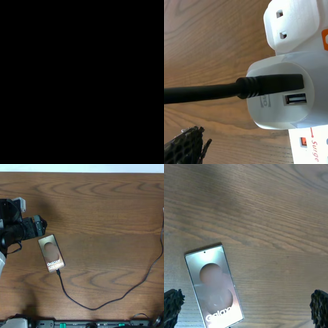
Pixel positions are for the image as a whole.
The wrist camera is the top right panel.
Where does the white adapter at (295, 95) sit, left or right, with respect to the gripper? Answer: Should be right.
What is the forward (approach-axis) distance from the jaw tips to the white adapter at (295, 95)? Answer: 0.5 centimetres in the pointing direction.
